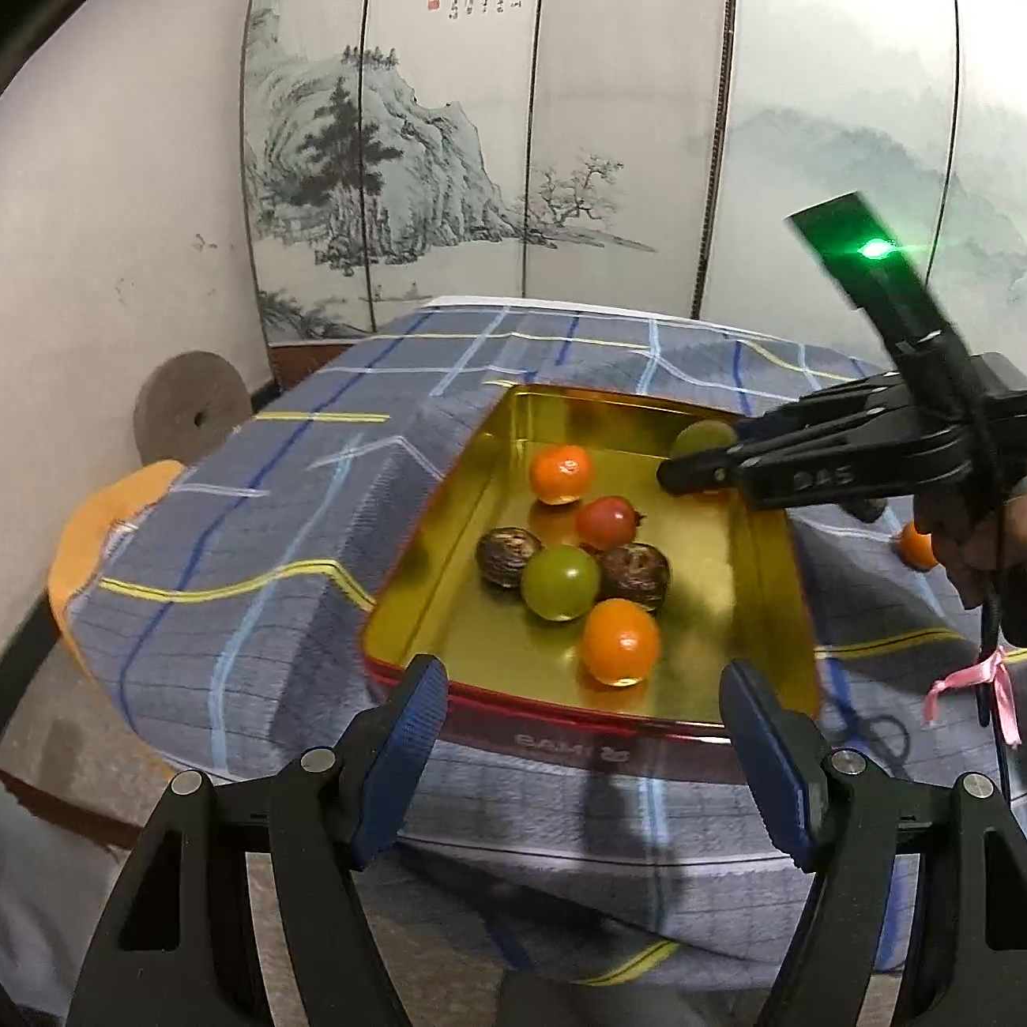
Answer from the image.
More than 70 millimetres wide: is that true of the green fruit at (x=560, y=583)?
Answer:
No.
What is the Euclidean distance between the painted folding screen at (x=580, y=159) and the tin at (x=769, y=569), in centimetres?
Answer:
107.3 centimetres or so.
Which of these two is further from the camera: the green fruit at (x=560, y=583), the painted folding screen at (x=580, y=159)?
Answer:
The painted folding screen lies farther out.
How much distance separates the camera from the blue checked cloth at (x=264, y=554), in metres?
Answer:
The camera is 0.232 metres from the blue checked cloth at (x=264, y=554).
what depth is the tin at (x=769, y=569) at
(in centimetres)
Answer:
Maybe 24.5 centimetres.
